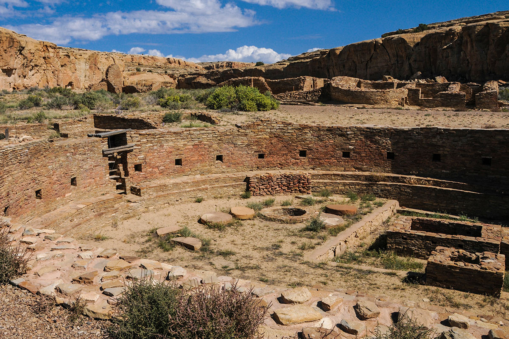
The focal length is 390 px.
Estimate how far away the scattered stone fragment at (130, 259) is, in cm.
734.4
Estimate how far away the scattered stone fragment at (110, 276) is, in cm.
630.5
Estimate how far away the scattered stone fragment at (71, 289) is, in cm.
579.3
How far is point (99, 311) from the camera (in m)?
5.24
